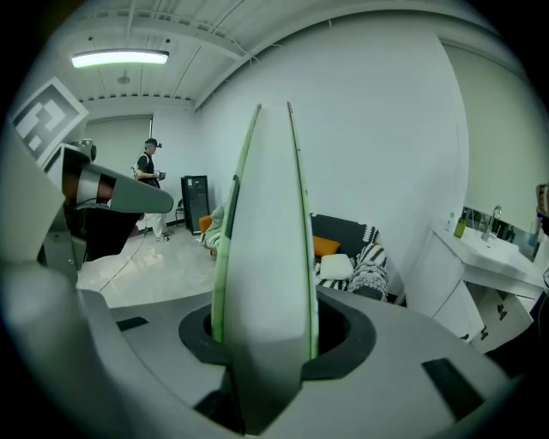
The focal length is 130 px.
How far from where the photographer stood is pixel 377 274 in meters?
0.48

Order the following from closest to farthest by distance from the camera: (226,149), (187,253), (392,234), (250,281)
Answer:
(250,281) < (392,234) < (187,253) < (226,149)

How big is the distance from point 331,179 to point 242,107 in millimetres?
1637

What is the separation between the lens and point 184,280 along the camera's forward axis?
1118mm

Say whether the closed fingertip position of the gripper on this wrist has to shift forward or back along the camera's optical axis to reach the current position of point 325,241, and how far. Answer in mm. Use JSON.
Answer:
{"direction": "forward", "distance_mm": 856}

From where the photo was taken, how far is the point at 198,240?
201.9 centimetres

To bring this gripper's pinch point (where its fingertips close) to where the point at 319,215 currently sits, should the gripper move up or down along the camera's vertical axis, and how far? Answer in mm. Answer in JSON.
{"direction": "up", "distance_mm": 87}

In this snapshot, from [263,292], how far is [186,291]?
4.612 ft

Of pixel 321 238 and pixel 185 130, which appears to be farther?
pixel 185 130

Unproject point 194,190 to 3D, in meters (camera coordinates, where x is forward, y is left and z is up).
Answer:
(1.990, 1.401, 0.498)

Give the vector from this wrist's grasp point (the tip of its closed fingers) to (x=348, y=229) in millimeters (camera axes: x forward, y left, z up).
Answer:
(813, -571, -23)

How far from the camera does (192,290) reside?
1.02 m

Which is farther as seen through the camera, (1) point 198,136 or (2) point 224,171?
(1) point 198,136

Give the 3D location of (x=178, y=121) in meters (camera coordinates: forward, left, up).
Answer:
(2.099, 2.196, 2.236)

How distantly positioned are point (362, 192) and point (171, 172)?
3.35m

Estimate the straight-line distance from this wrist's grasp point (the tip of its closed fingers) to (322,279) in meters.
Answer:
0.74

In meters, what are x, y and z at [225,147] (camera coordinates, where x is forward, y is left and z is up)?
(1.910, 0.839, 1.211)

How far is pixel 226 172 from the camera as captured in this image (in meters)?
2.03

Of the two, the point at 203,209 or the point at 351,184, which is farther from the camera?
the point at 203,209

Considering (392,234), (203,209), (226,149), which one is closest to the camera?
(392,234)

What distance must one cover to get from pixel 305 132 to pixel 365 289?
48.28 inches

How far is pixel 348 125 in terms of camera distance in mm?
778

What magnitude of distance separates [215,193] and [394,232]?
273.9cm

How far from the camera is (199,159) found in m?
2.64

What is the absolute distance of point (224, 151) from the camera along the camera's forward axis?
195.1 cm

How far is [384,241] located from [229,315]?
1124mm

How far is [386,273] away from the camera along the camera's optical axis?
0.51 meters
